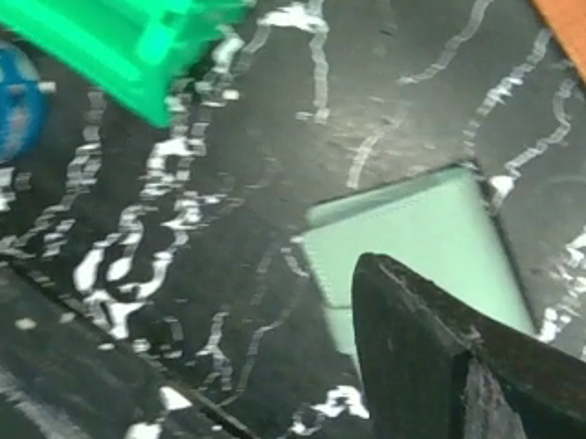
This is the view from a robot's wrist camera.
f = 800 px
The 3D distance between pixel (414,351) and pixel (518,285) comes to 9.9in.
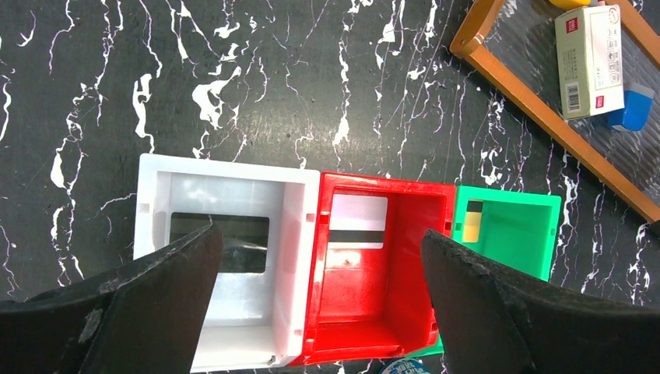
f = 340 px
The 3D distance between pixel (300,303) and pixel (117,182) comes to 7.1in.
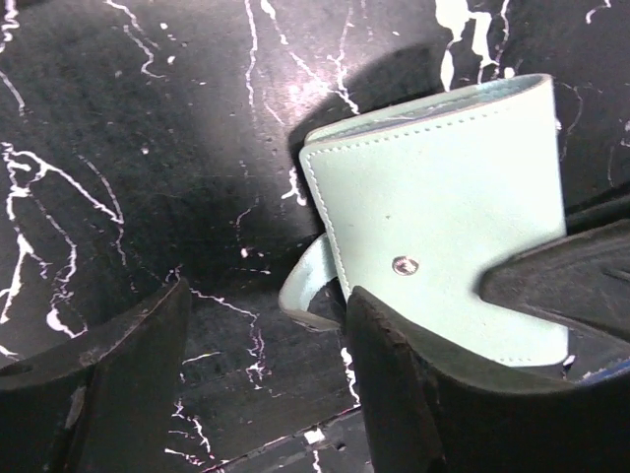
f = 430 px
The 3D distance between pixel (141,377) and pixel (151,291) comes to 2.7in.
